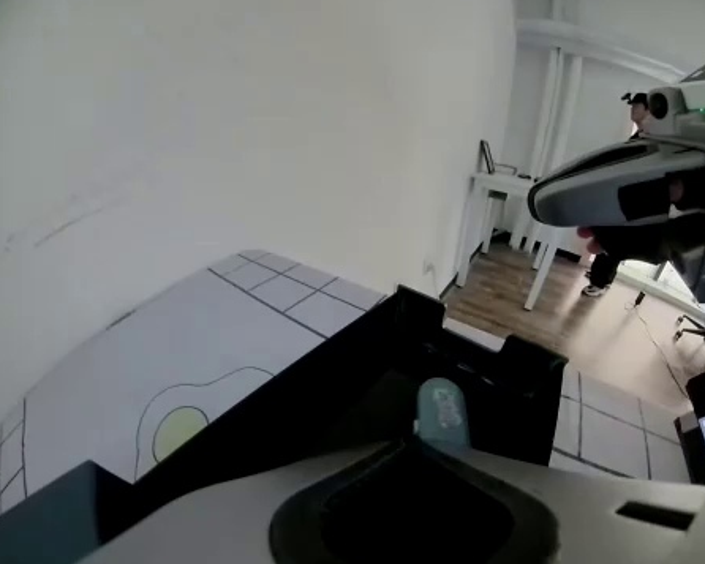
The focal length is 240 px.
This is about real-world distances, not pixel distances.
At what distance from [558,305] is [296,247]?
1741 mm

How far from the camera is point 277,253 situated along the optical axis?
1.392 feet

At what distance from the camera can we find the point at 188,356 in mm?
189

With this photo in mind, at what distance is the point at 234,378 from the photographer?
0.168 m

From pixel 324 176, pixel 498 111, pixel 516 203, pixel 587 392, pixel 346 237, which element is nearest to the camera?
pixel 587 392

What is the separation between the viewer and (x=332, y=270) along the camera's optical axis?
553mm

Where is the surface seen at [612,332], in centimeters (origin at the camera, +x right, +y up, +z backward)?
(173.4, -26.6, -100.8)

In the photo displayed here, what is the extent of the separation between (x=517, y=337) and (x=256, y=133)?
407 mm

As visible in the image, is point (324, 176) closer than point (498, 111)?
Yes

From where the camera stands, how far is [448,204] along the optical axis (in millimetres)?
1021

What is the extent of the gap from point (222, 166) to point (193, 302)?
184 mm

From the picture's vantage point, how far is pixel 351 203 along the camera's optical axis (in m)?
0.537

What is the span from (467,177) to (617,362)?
4.598 feet

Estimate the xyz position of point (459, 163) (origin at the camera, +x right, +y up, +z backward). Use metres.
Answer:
(0.461, 0.559, -0.990)

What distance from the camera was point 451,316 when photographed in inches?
49.08

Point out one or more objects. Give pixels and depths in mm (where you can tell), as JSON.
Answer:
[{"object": "pale teal utility knife", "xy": [441, 411]}, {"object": "box", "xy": [500, 391], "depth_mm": 134}]

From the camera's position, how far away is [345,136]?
0.460 meters

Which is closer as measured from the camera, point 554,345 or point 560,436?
point 560,436
